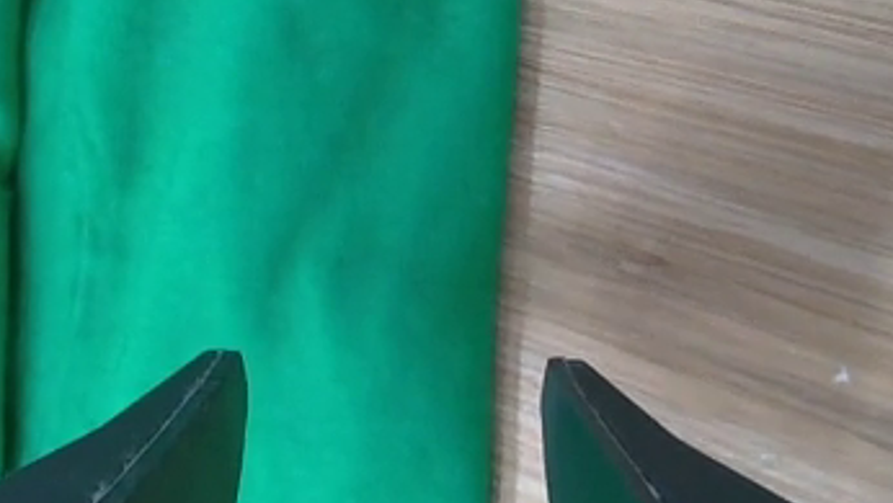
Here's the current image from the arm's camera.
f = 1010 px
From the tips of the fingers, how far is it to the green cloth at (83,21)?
It's 8.5 cm.

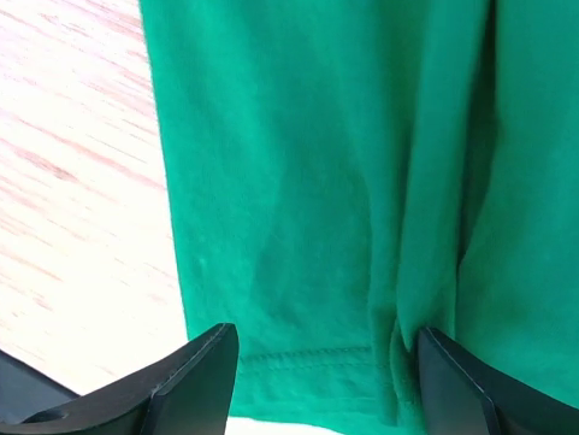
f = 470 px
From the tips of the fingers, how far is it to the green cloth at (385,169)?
It's 5.5 cm.

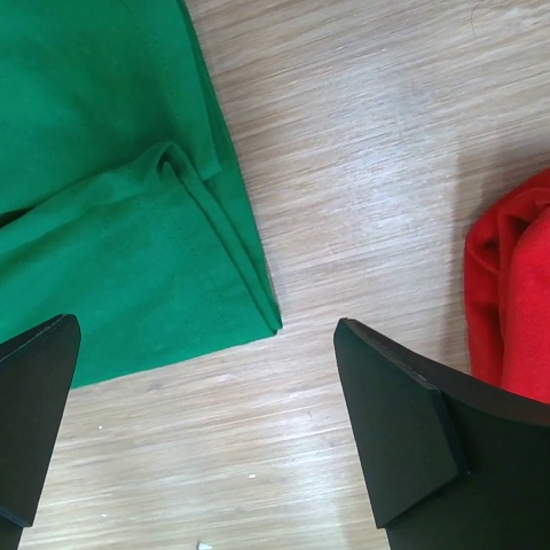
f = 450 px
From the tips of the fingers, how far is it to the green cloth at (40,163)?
It's 11.9 cm.

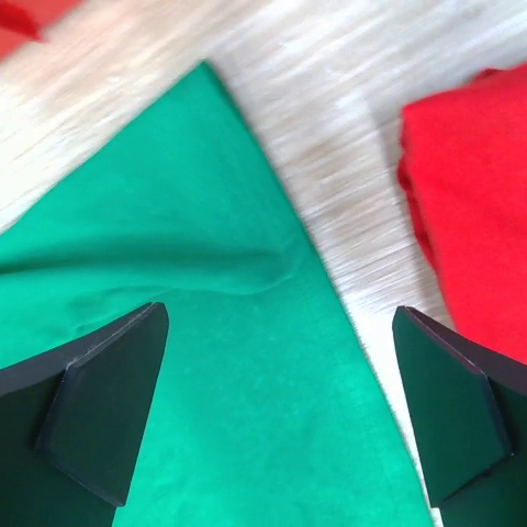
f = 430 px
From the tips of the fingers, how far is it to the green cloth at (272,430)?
It's 16.4 cm.

